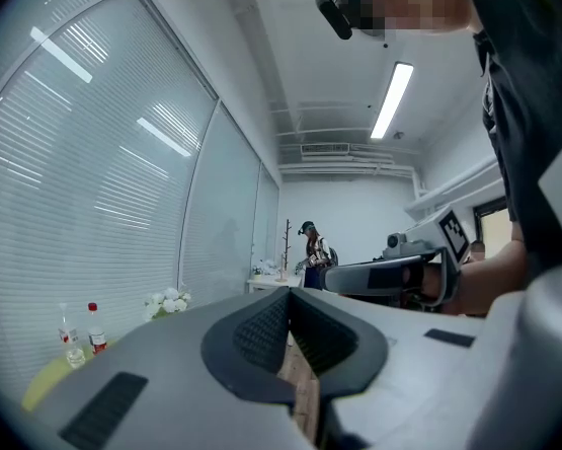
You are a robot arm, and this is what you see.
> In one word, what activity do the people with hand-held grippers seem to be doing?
Demonstrating
> Depth check: is the flowers at pixel (167,302) in front of the spot at pixel (300,123) from the camera's point of view? True or false?
true
> How far into the scene is the spot at pixel (371,245), counting from the camera (feet)? Reply in plain English.
Approximately 9.3ft.
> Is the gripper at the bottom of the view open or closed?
The gripper looks nearly closed, with only a narrow gap between its jaws.
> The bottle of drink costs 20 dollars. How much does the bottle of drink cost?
20 dollars
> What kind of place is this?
A white indoor room with blinds
